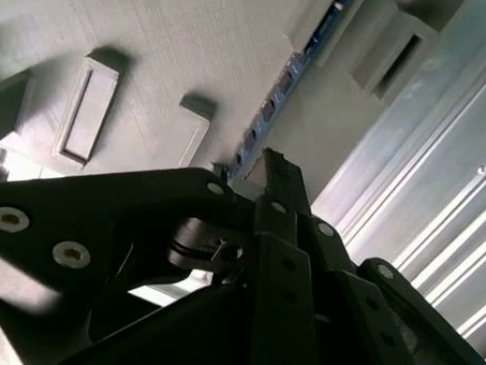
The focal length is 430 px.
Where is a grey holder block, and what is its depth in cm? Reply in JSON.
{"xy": [102, 69], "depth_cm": 19.4}
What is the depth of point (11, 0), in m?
0.19
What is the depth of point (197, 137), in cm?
21.1
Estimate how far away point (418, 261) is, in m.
0.27
